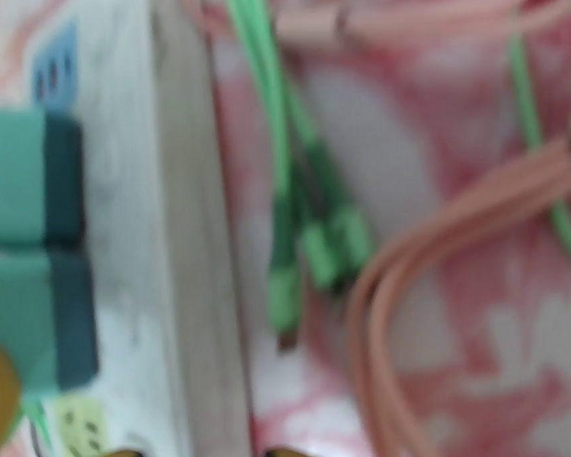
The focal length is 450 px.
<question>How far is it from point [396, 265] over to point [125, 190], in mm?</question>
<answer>Approximately 69 mm.</answer>
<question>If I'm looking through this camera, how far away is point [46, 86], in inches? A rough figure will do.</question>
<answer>Approximately 5 in.</answer>
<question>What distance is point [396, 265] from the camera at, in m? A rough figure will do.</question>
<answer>Approximately 0.10 m.</answer>
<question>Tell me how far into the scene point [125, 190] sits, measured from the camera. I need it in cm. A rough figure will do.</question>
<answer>Approximately 11 cm.</answer>
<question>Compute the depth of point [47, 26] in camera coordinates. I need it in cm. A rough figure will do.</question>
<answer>Approximately 14 cm.</answer>
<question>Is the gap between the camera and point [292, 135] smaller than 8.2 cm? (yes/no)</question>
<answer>No.</answer>
